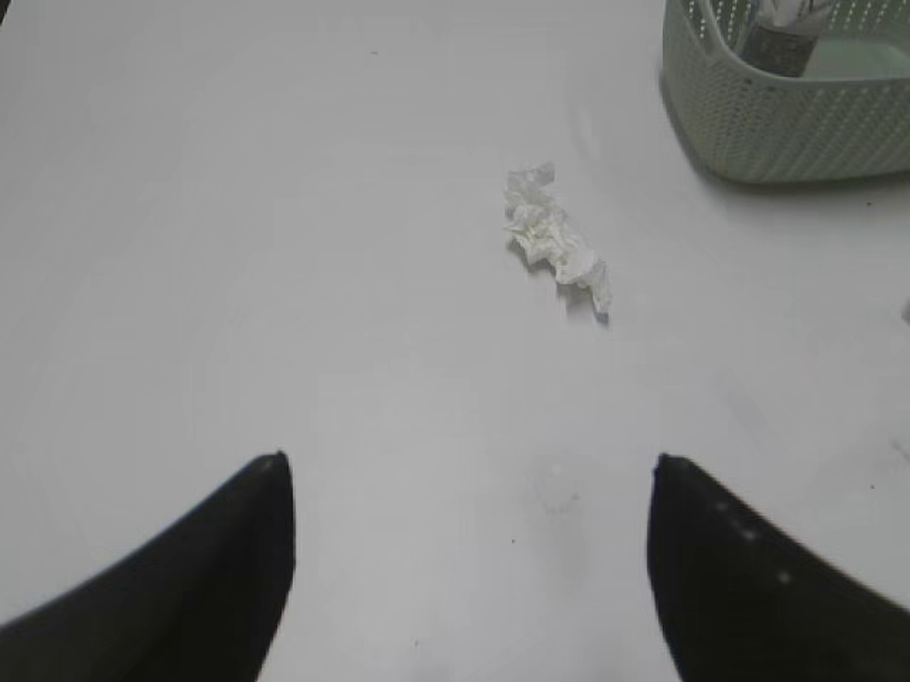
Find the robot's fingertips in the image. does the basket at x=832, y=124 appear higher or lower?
higher

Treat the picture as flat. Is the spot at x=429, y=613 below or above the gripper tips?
below

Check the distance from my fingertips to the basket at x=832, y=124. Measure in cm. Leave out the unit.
34.5

